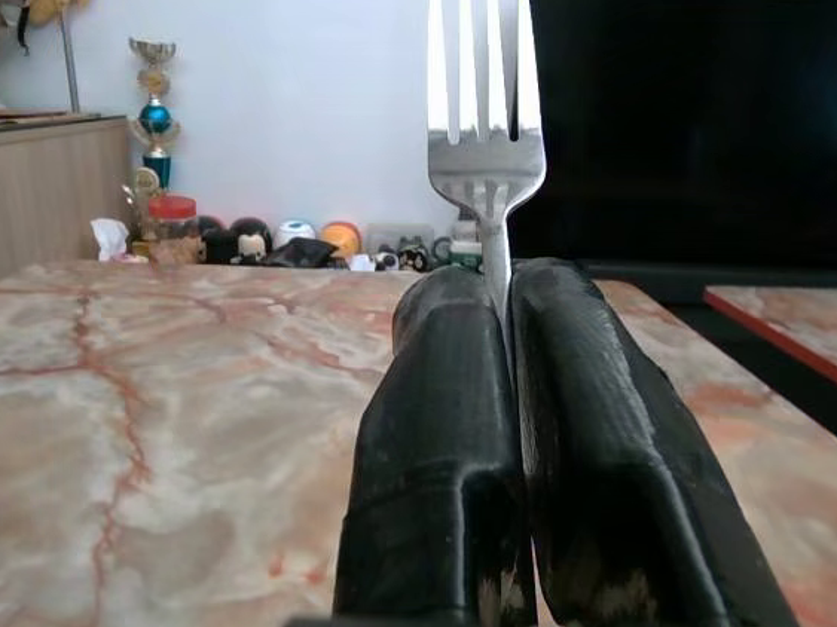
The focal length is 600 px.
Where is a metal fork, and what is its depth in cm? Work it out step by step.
Location: (488, 174)
Edges: (428, 158), (544, 158)
Size in pixels = 544 − 428 = 116 px
True size ≈ 2.2 cm
Depth = focal length × true size ÷ size in pixels = 600 × 2.2 ÷ 116 = 11.4 cm
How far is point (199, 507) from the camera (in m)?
0.379
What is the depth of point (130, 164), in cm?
136.5
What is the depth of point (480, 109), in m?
0.119
